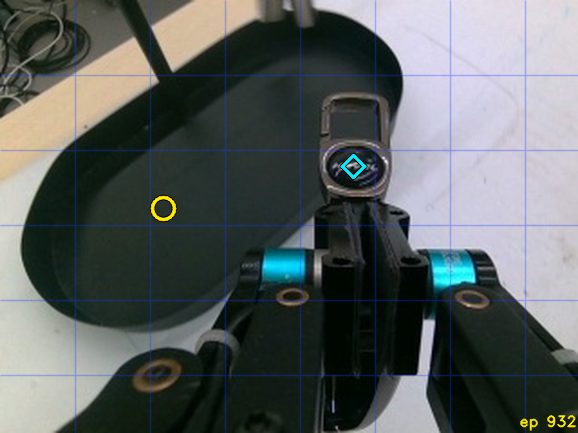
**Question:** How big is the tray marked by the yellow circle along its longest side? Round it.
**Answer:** about 12 inches

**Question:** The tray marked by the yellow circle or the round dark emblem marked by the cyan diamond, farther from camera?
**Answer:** the tray

